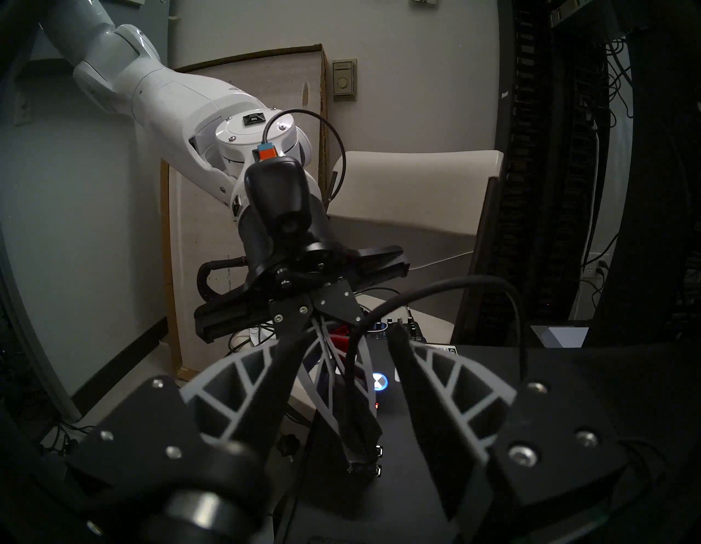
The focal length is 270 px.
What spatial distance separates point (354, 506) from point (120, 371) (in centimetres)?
133.8

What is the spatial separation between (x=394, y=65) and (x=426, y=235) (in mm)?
626

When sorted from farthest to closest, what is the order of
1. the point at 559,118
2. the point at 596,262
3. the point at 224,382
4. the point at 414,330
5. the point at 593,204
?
the point at 596,262
the point at 593,204
the point at 559,118
the point at 414,330
the point at 224,382

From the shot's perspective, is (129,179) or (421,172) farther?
(129,179)

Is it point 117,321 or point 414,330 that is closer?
point 414,330

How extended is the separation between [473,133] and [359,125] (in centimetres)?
40.6

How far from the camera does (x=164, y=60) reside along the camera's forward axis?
0.881 meters

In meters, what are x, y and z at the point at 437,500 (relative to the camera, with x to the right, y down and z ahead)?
(0.051, 0.132, 0.127)

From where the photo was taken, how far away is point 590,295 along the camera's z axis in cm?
95.1

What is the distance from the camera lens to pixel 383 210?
2.518 feet

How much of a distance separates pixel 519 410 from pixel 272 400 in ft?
0.240

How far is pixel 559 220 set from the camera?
2.678ft

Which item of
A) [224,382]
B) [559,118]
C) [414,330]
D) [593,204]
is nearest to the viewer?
[224,382]

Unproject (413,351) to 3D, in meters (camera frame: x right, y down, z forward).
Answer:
(0.024, 0.031, 0.095)

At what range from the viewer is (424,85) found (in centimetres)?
85.7

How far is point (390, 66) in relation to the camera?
85.3cm

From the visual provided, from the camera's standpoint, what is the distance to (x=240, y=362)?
3.45 inches

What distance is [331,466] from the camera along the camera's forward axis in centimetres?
14.9

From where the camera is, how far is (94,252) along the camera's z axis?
86.5cm

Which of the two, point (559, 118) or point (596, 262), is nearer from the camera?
point (559, 118)

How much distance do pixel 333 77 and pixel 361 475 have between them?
42.04 inches

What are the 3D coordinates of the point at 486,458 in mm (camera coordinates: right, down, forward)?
(32, 45, 54)

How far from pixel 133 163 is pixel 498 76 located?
1.460m
